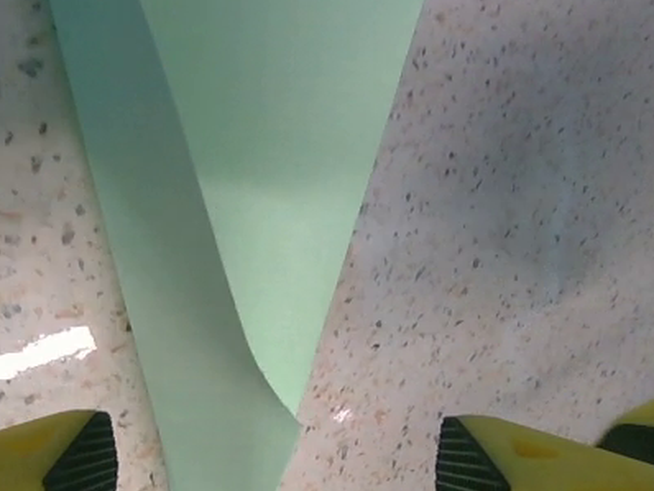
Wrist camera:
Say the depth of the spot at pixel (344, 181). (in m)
The depth is 0.172 m.
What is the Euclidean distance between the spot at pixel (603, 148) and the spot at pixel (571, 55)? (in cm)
It comes to 5.1 cm.
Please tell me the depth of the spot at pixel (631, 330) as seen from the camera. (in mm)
Looks like 335 mm.
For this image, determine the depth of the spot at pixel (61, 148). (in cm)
12.1 cm.
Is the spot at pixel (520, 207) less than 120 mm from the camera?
no
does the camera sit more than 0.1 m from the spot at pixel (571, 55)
yes
